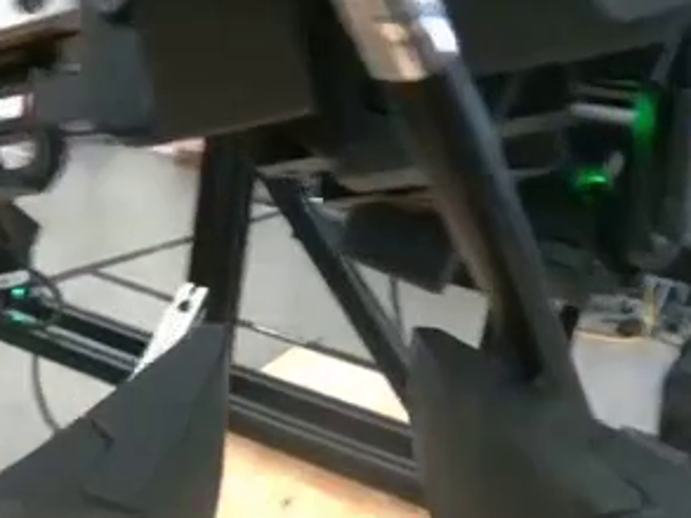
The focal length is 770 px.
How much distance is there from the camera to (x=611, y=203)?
21.3 cm

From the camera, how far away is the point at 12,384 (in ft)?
7.300

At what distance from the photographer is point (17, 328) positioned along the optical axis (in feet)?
2.150

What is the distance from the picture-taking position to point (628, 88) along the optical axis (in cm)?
19.8

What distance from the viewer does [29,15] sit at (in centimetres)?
11.0

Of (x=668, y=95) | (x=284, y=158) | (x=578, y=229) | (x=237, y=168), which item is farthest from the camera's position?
(x=237, y=168)

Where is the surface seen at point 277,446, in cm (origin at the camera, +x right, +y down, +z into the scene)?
(-5.3, 13.9, 57.4)

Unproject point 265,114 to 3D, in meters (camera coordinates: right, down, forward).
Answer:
(-0.010, -0.017, 0.088)

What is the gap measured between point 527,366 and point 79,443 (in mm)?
49

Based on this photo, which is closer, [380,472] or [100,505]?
[100,505]

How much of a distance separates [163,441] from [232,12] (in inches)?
1.73

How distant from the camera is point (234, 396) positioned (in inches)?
23.82

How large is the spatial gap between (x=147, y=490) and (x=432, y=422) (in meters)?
0.046

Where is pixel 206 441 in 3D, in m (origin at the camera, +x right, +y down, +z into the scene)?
(-0.015, 0.020, 0.083)

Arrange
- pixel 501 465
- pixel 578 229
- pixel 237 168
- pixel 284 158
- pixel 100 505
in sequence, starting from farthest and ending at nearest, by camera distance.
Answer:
1. pixel 237 168
2. pixel 578 229
3. pixel 284 158
4. pixel 501 465
5. pixel 100 505

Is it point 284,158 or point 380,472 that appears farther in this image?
point 380,472

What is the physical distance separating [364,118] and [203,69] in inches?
1.30

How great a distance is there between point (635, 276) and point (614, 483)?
0.169 metres

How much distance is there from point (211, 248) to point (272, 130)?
452 mm

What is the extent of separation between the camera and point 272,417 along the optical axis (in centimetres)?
58.5

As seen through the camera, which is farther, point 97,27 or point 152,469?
point 97,27

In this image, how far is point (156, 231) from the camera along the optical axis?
3826 mm

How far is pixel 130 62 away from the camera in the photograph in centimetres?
9.2
